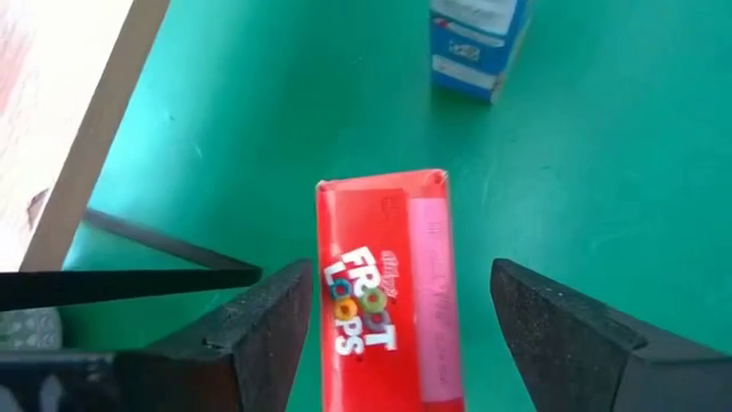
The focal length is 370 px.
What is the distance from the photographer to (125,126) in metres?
0.278

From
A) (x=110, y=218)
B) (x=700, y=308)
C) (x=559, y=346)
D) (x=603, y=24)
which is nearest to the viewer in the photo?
(x=559, y=346)

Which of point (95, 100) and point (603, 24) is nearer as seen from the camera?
point (95, 100)

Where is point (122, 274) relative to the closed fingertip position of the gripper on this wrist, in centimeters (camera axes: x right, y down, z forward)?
(-9.9, 0.4, 2.3)

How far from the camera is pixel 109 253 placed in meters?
0.263

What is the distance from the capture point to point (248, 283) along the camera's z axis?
0.225 metres

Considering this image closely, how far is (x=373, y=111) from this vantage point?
0.805 feet

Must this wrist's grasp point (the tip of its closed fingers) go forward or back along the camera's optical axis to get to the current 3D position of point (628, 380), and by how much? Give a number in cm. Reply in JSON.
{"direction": "back", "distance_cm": 5.2}

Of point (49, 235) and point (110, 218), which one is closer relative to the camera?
point (49, 235)

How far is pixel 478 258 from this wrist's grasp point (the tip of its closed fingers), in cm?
12.2

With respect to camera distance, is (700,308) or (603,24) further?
(603,24)

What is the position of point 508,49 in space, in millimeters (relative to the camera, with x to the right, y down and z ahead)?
(66, -75, 174)

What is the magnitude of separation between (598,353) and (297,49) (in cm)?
25.9

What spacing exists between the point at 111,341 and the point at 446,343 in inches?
10.10

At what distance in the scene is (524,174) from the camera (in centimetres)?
22.2

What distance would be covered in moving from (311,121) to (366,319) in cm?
18.0

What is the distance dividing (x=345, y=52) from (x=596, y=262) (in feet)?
0.676

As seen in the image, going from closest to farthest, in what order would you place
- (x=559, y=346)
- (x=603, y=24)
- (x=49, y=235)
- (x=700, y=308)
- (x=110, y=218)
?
(x=559, y=346)
(x=49, y=235)
(x=700, y=308)
(x=603, y=24)
(x=110, y=218)

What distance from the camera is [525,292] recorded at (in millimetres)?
86

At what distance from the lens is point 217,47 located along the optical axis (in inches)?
10.81

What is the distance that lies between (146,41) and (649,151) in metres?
0.252

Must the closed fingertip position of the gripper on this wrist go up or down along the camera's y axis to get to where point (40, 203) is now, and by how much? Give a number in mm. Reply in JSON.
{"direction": "up", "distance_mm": 21}

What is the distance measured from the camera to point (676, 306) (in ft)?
0.646

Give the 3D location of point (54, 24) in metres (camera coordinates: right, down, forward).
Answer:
(-0.096, -0.056, 0.111)

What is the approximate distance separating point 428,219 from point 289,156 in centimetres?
16.7

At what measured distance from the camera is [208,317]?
0.070m

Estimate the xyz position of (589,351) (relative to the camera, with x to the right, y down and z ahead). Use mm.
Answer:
(40, 26, 66)
